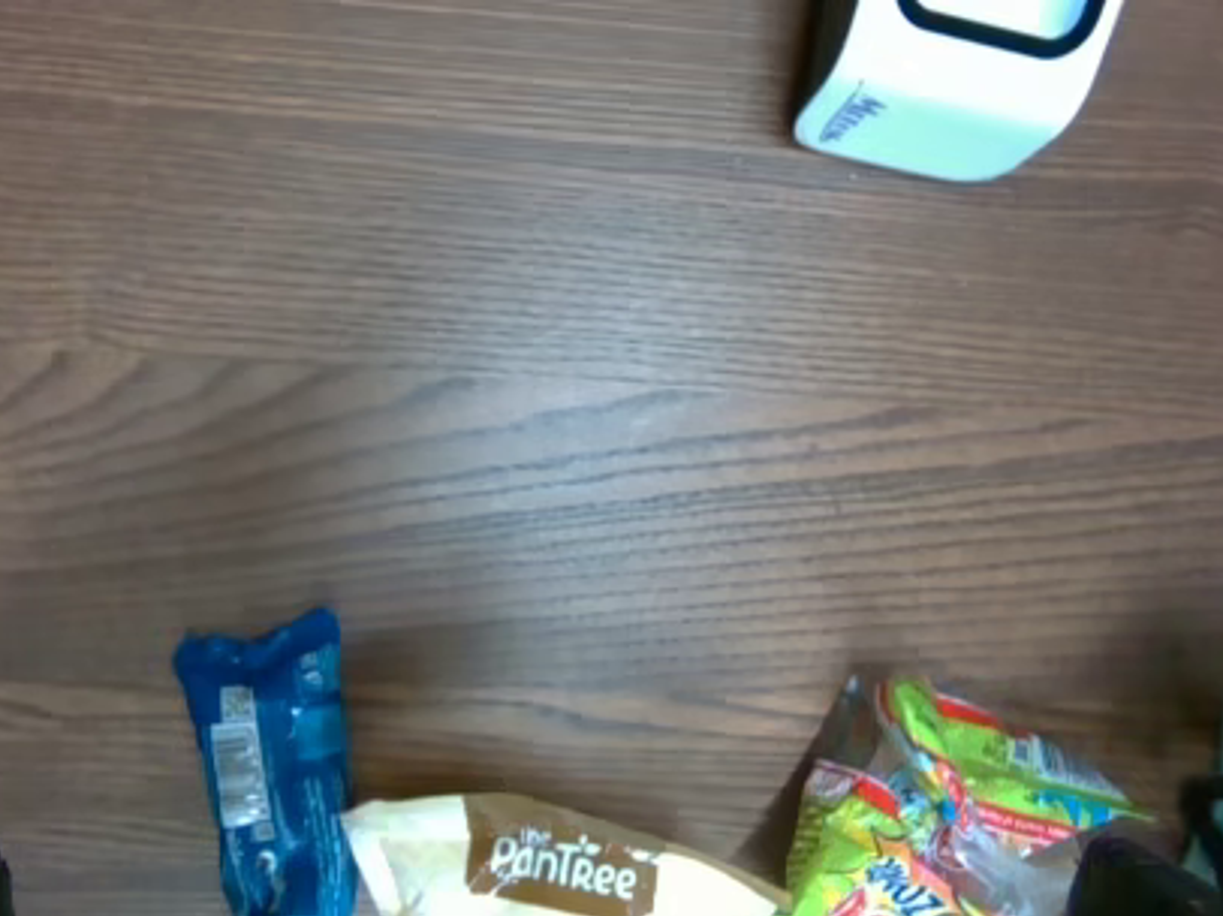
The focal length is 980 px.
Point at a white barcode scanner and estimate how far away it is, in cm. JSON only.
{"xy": [950, 79], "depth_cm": 32.8}
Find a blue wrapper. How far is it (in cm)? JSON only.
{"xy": [263, 682], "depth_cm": 34.8}
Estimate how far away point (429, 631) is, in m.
0.378
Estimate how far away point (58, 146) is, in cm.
35.0
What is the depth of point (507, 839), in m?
0.347
